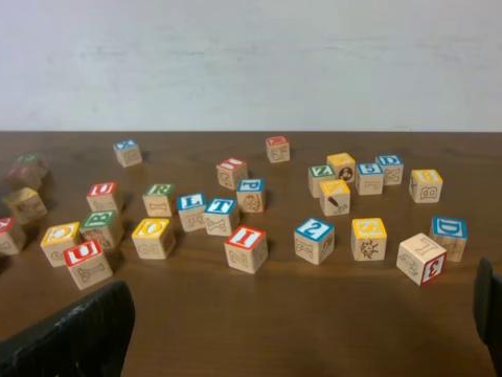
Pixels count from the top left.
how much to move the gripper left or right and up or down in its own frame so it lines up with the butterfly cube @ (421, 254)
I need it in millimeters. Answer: 104 right, 105 down
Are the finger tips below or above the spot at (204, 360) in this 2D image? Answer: above
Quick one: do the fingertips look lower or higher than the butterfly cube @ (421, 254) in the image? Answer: lower
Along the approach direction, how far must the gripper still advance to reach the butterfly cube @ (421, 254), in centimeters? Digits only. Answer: 17.4
